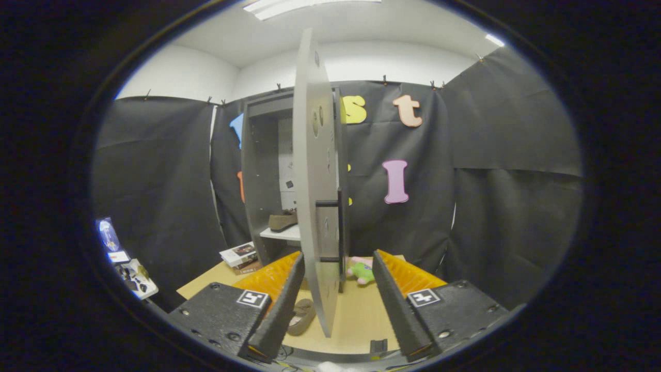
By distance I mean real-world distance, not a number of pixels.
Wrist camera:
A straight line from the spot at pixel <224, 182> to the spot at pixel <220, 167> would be 0.100 m long.
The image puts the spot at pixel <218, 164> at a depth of 0.744 m.
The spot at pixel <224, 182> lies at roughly 0.753 m from the camera.
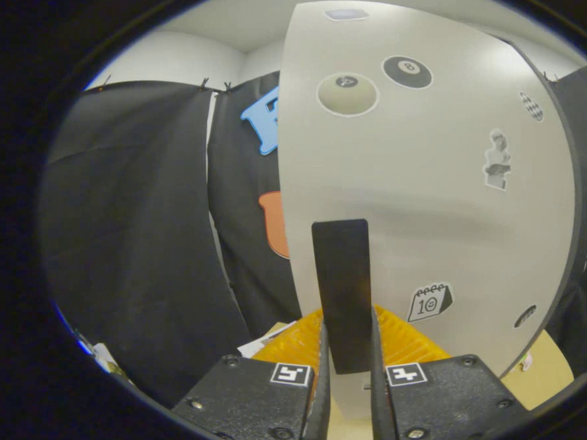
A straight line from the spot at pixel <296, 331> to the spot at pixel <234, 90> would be 1.147 m long.
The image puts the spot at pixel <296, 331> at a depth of 0.106 m.
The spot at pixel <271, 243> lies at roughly 0.796 m from the camera.
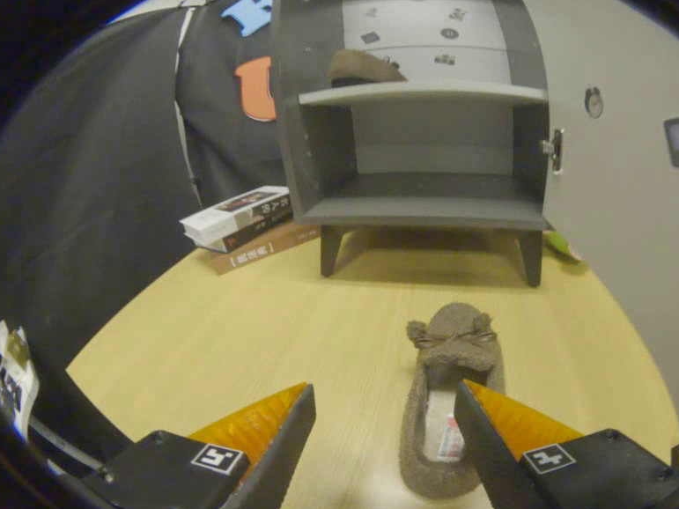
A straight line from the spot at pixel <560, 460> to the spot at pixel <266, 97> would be 0.886 m long.
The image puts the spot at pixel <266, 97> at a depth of 0.655 m.
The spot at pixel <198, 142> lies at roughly 0.750 m from the camera.
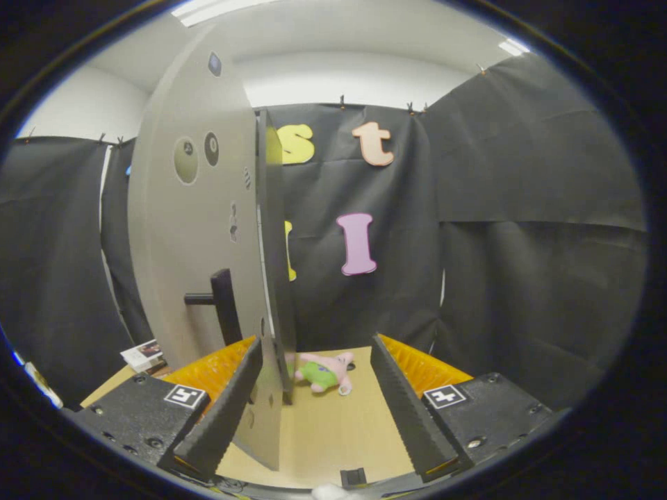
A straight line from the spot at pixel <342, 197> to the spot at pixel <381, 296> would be 0.533 m long.
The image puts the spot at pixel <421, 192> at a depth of 0.941 m.
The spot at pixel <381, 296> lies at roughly 0.984 m from the camera.
